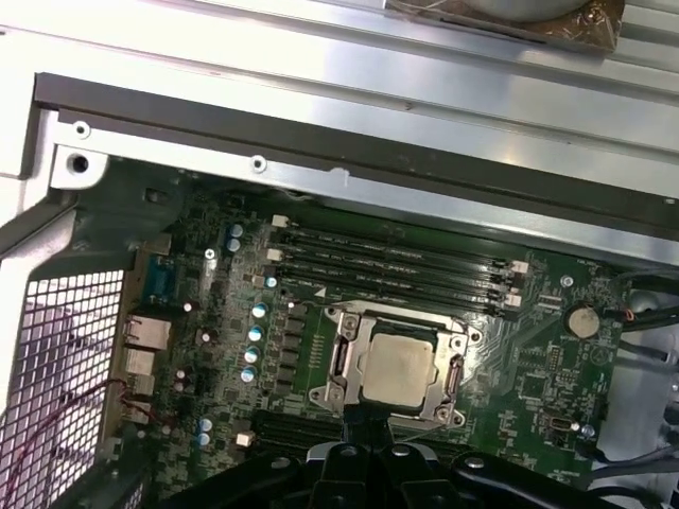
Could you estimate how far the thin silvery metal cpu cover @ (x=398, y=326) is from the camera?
10.4 inches
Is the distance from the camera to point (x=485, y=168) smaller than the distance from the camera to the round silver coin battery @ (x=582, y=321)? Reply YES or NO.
YES
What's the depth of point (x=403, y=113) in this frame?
11.5 inches
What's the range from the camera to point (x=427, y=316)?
10.6 inches
